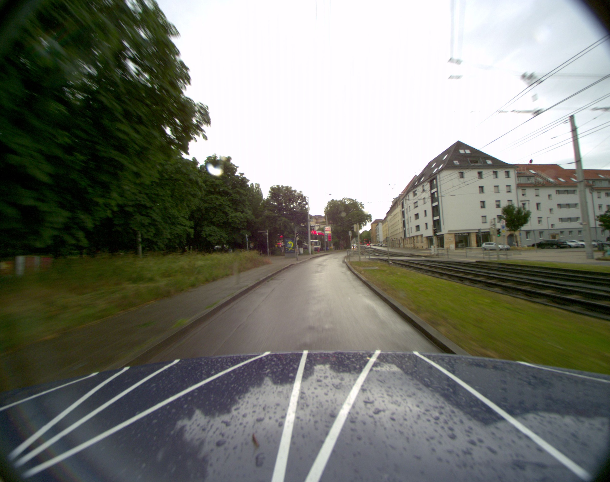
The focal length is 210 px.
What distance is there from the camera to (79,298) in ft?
18.0

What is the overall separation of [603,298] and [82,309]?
13.6 meters

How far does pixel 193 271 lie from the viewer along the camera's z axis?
9.83 metres

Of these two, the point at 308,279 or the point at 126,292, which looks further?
the point at 308,279

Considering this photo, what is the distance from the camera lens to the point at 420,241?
182ft

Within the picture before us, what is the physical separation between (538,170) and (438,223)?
2946cm

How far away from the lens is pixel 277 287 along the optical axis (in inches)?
339

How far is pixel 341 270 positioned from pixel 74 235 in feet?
42.5

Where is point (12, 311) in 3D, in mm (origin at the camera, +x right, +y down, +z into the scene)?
(-5658, 1317, 4127)

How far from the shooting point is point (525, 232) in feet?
145

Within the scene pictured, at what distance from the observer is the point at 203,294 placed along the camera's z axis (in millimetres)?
7146

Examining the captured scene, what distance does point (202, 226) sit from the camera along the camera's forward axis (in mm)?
33198

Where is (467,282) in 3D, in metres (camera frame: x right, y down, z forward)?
(7.40, 1.77, 9.82)

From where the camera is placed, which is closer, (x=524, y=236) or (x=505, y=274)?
(x=505, y=274)

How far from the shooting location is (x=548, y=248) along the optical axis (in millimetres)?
37649

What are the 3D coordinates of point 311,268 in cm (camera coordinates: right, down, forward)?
(39, 187, 1582)

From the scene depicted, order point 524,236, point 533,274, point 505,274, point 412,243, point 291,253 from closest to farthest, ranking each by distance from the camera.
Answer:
point 533,274
point 505,274
point 291,253
point 524,236
point 412,243

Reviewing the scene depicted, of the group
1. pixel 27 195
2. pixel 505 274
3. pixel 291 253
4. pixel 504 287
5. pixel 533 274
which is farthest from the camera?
pixel 291 253

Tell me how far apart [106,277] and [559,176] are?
80.4 metres

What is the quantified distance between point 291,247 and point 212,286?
63.2ft

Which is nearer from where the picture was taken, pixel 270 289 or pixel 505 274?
pixel 270 289

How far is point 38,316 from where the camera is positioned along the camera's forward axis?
4.33 meters

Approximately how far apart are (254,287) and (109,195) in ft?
17.3
